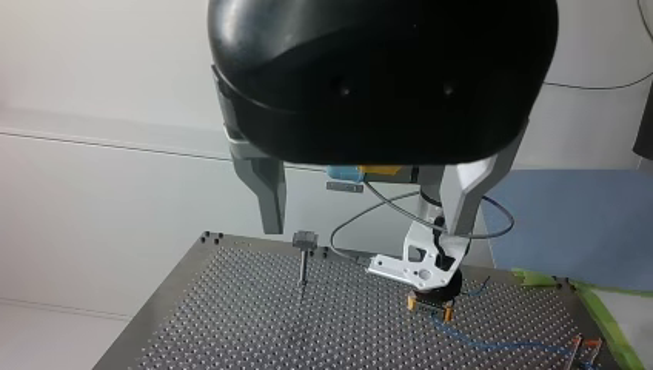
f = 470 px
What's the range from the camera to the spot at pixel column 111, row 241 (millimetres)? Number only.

1642

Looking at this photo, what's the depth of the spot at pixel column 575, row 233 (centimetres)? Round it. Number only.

118

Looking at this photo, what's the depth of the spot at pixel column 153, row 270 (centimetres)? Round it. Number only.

167

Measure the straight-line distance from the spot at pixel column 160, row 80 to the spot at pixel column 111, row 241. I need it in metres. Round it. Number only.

0.58

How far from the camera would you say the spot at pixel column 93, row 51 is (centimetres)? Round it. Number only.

160

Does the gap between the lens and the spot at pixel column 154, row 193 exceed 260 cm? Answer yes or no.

no

